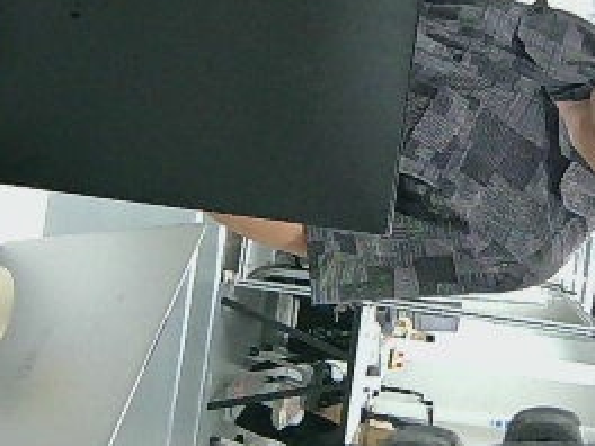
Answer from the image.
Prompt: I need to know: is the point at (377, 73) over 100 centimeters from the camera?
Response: No

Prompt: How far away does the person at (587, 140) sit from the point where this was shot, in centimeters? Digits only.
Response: 108.4

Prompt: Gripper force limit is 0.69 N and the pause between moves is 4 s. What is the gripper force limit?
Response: 0.69 N

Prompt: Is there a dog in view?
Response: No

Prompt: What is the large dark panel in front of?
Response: Part of a person

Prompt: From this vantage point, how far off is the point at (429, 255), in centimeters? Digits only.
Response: 110.3

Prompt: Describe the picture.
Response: A large dark flat panel partly covers a person in a grey patchwork-patterned shirt, with a pale grey surface to the left and a cluttered room with dark chairs behind.

